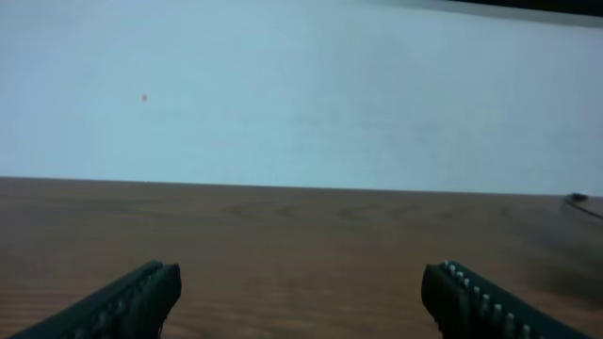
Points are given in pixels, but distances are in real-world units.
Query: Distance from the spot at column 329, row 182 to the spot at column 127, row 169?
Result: It comes to 402 millimeters.
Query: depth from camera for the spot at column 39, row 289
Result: Approximately 341 millimeters.
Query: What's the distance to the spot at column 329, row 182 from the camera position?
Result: Depth: 646 millimeters.
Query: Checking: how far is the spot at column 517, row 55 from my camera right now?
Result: Depth: 586 millimeters.
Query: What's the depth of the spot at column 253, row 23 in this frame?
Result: That's 523 millimeters.
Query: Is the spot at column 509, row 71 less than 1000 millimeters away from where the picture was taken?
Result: Yes
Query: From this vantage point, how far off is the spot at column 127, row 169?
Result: About 594 millimeters.
